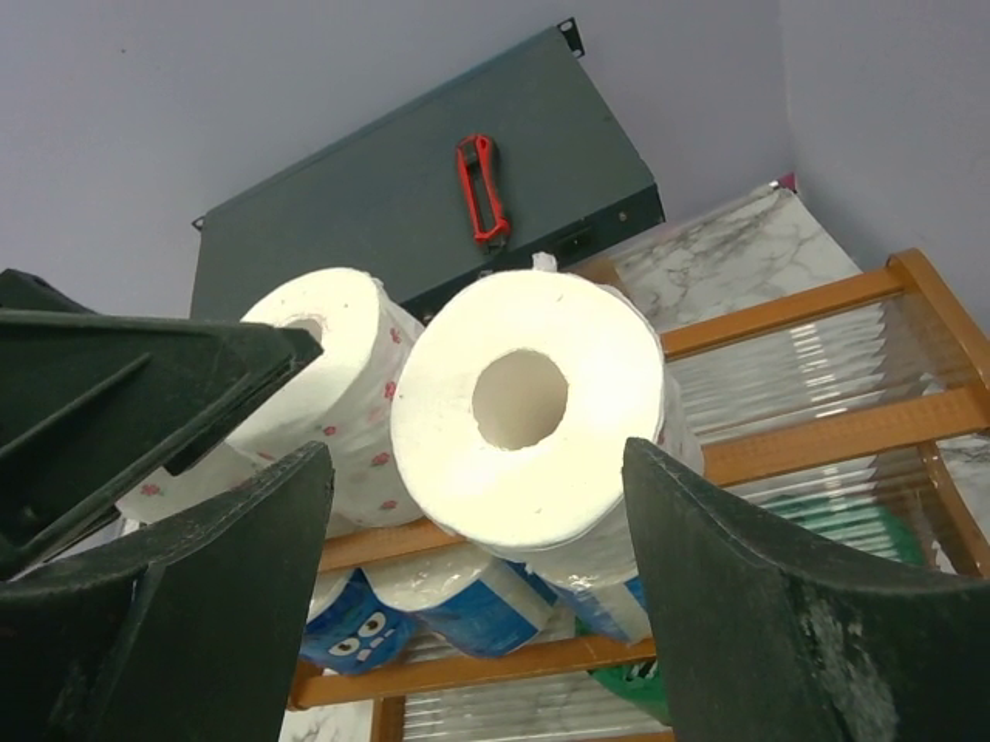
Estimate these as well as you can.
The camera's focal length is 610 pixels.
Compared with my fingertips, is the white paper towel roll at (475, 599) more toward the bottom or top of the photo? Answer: Bottom.
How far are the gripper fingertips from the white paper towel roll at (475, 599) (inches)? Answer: 9.8 inches.
